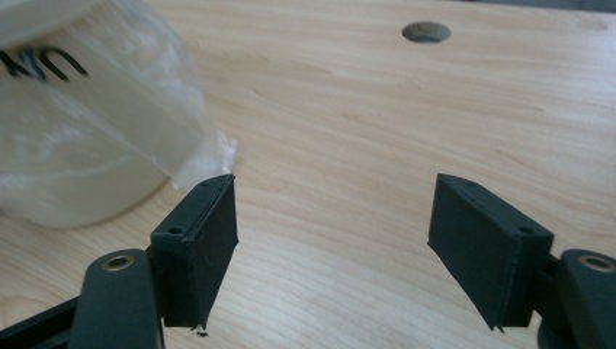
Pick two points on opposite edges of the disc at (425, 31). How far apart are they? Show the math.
True size ≈ 4.8 cm
Opposite edges: (401, 31), (449, 31)
Apparent size = 449 - 401 = 48 px
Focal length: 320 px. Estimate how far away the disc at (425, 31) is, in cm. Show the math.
Depth = focal length × true size / apparent size = 320 × 4.8 / 48 = 32.0 cm
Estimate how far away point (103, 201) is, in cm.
20.0
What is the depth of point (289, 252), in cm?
18.7
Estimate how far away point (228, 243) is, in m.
0.092
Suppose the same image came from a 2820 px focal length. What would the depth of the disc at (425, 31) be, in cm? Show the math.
Depth = focal length × true size / apparent size = 2820 × 4.8 / 48 = 282.0 cm
